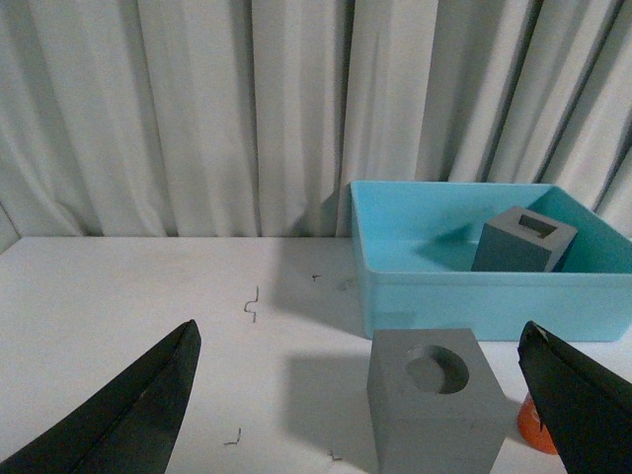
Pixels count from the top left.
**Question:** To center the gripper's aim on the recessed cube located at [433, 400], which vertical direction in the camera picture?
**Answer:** down

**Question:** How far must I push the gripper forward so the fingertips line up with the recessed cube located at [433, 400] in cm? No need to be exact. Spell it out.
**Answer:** twelve centimetres

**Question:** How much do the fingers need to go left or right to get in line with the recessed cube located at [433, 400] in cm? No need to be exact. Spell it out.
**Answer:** eight centimetres right

